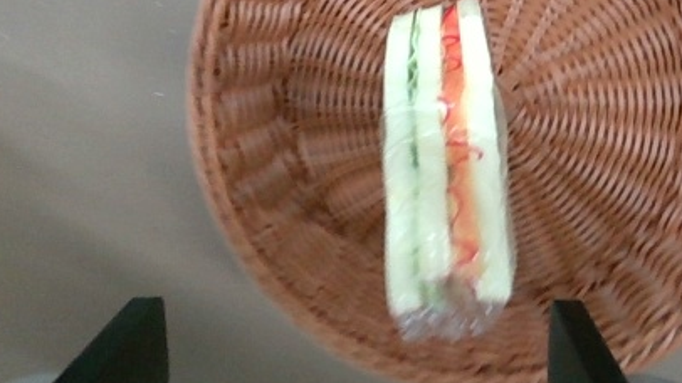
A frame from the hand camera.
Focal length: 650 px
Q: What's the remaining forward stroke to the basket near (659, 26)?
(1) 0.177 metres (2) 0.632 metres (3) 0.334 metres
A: 1
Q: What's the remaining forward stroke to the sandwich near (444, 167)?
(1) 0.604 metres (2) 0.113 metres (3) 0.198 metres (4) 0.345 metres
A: 2
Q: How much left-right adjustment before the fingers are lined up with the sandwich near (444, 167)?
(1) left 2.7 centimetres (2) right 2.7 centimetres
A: 2
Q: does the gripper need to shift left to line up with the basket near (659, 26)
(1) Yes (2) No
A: 2
